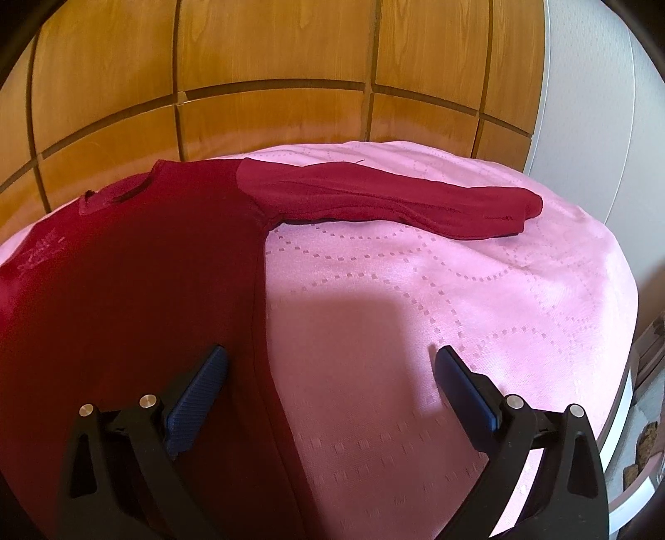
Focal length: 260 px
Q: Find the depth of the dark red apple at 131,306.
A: This photo doesn't show any dark red apple.
Q: Please determine how far apart the point at 498,203 and the pink patterned bedspread at 478,299 are.
A: 157 millimeters.
Q: Need the closer of the point at 153,266 and the point at 151,143 to the camera.
A: The point at 153,266.
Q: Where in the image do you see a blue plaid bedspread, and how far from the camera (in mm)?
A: I can't answer that: there isn't a blue plaid bedspread in the photo.
Q: how far away is the point at 432,316 from the camera in this shot
A: 135 millimeters.
Q: Locate the wooden panelled headboard and estimate the distance from the camera (mm).
A: 270,83, 369 millimeters
Q: When you look at this picture and think about how far things are from the camera, which would you say is nearer, the point at 266,423 or the dark red long-sleeved shirt at 137,266?
A: The point at 266,423.
